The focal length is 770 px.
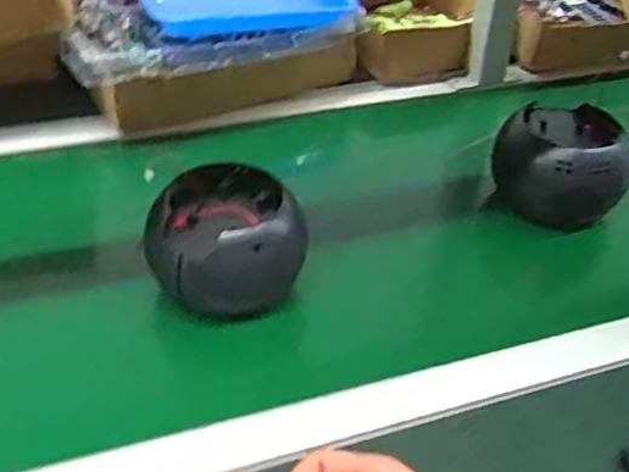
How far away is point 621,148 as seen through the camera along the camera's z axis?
28.34 inches

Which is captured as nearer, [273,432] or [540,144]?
[273,432]

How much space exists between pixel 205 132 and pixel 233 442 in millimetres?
460

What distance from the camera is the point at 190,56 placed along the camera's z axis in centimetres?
83.0

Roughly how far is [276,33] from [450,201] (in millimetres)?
293

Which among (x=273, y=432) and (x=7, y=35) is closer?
(x=273, y=432)

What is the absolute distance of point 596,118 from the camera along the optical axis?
76.0cm

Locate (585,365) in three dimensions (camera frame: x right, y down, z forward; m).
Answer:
(0.221, 0.105, 0.621)

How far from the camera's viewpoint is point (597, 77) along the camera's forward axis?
41.51 inches

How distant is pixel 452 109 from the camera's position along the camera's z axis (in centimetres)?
100.5

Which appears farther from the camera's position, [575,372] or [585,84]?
[585,84]

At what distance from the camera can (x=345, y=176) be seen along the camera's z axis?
3.282ft

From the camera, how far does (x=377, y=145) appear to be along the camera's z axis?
3.287ft

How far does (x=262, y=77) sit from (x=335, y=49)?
0.102m

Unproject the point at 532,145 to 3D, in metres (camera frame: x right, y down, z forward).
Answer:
(0.204, -0.084, 0.714)

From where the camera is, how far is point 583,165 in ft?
2.325

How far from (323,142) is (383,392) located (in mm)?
469

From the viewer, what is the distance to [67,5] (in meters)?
0.827

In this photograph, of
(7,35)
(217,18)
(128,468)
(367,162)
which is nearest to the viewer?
(128,468)

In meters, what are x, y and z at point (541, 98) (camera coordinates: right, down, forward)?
(0.314, -0.190, 1.053)

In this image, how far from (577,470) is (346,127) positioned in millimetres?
569

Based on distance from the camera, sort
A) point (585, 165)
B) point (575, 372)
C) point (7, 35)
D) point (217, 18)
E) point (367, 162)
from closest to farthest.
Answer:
point (575, 372) → point (585, 165) → point (7, 35) → point (217, 18) → point (367, 162)

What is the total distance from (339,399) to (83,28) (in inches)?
20.99
